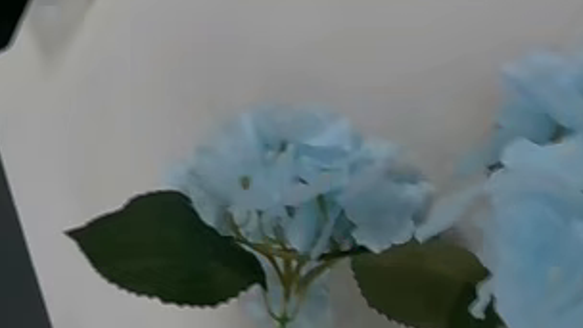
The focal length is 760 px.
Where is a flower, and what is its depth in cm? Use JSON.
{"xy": [294, 192], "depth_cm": 36.9}
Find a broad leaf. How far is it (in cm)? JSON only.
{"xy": [160, 244], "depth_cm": 41.0}
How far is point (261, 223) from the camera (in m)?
0.39
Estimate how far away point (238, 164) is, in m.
0.41
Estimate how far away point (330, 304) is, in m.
0.43
